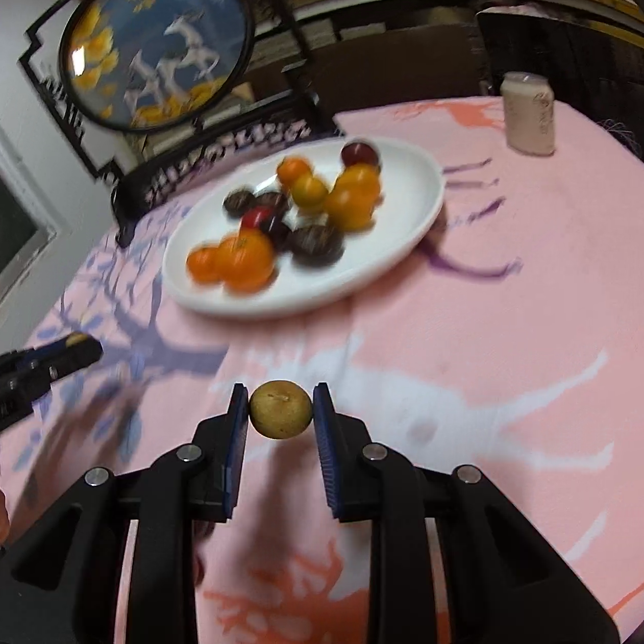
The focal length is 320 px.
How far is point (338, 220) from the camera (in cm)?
23.1
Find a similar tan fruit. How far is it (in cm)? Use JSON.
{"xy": [280, 409], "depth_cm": 11.5}
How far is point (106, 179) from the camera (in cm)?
45.0
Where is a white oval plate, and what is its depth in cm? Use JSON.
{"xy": [389, 251], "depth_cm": 16.9}
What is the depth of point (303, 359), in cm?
18.8
